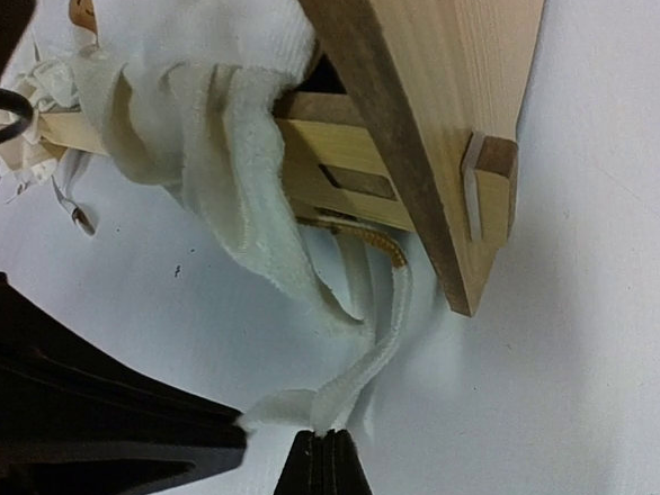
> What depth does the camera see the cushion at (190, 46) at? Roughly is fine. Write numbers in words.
Nine centimetres.
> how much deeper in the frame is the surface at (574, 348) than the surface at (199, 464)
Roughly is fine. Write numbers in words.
Four centimetres.
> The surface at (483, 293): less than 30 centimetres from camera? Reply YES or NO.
YES.
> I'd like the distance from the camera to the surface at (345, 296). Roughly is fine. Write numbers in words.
Seventeen centimetres.
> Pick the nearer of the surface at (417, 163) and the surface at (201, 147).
The surface at (417, 163).
